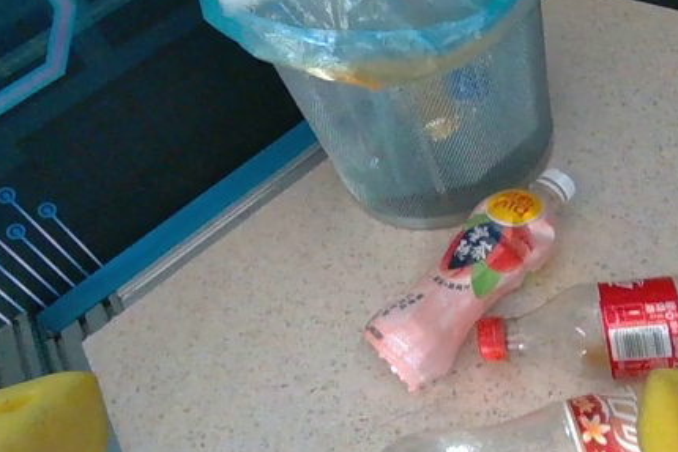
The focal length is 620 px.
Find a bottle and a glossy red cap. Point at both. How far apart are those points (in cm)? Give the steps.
Bottle: at (505, 240), depth ≈ 44.9 cm
Glossy red cap: at (491, 329), depth ≈ 42.0 cm
Gap across the image ≈ 6.0 cm
Depth gap = 44.9 - 42.0 = 2.9 cm
Distance = √(gap across the image² + depth gap²) = √(6.0² + 2.9²) = 6.7 cm
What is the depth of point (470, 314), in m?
0.44
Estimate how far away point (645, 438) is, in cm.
9.3
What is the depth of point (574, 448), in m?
0.34
